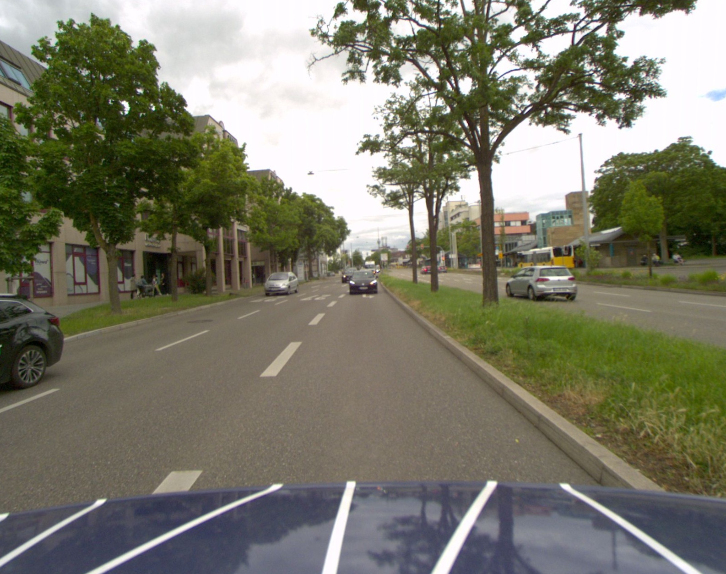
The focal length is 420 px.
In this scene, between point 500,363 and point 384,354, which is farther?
point 384,354

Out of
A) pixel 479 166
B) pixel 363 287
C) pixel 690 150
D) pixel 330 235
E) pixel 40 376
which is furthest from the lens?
pixel 330 235

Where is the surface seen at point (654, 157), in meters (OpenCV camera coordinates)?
(27.98, -12.51, 40.57)

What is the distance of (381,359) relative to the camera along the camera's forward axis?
25.5 ft

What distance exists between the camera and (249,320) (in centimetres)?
1518

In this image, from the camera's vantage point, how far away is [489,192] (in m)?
11.8

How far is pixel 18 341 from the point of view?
579 centimetres

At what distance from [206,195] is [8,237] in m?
11.4

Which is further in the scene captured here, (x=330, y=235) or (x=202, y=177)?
(x=330, y=235)

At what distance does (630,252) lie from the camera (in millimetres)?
49600

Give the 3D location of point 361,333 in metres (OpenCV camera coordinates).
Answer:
(-0.05, 1.21, 11.02)

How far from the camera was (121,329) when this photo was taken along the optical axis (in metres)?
12.7

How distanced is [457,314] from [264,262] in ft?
143

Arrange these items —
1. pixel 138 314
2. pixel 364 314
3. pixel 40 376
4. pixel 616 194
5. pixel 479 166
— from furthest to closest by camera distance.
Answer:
pixel 616 194 → pixel 138 314 → pixel 364 314 → pixel 479 166 → pixel 40 376

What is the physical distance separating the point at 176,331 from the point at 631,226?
2395 centimetres

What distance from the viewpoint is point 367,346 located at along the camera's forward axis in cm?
917

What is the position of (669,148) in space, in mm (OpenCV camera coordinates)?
(29398, -13286, 40451)

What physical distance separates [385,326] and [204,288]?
22.4m

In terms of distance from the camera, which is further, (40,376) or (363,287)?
(363,287)

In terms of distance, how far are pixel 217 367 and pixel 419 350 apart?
3.92m

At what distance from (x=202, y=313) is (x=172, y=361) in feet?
34.6

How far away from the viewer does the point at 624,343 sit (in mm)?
7271

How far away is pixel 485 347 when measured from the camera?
739 cm
